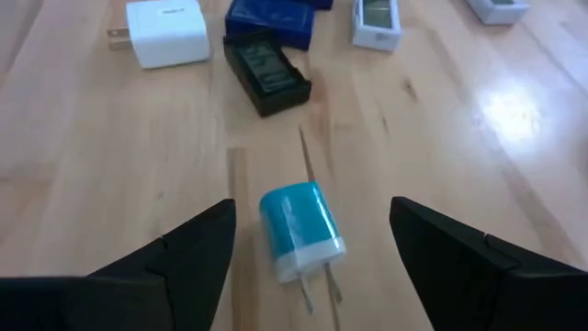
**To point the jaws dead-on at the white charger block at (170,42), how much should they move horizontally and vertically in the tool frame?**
8.6 centimeters left / 6.1 centimeters up

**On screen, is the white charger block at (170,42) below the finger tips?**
no

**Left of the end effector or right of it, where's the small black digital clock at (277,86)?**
left

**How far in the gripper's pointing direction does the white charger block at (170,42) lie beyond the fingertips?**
10.2 centimeters

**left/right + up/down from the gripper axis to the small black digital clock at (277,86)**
2.0 centimeters left / 3.6 centimeters up

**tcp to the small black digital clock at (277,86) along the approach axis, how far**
9.2 centimeters

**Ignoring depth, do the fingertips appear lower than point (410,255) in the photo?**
no

